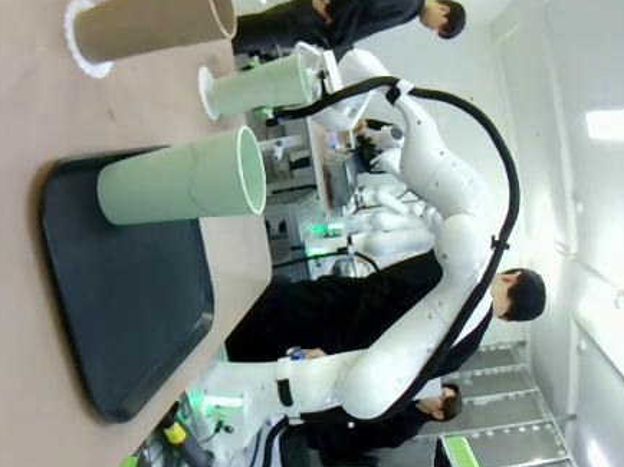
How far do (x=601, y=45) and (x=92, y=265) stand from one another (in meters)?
3.41

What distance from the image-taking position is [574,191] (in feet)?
12.02

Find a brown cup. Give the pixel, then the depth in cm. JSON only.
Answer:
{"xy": [151, 20], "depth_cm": 47.2}

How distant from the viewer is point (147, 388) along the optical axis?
1.758ft

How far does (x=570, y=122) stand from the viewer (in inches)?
140.63

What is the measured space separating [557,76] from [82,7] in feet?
12.94

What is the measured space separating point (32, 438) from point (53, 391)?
0.163 ft

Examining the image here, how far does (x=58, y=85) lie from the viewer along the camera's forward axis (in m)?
0.46

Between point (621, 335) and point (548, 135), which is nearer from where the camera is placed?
point (621, 335)

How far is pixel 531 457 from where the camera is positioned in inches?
147.73

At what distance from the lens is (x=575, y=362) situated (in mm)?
3813

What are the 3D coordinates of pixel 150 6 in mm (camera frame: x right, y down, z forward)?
(-153, -226, 466)

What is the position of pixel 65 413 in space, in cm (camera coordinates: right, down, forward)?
(-21.2, 15.4, 40.0)

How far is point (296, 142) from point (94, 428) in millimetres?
2130

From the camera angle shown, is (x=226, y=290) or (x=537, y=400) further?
(x=537, y=400)

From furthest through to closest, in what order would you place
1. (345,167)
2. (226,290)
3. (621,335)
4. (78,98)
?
(621,335) > (345,167) > (226,290) > (78,98)

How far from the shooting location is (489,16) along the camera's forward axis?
4.53 meters

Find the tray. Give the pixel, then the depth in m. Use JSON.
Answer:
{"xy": [130, 290], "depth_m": 0.545}

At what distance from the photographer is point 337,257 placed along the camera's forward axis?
2.39m
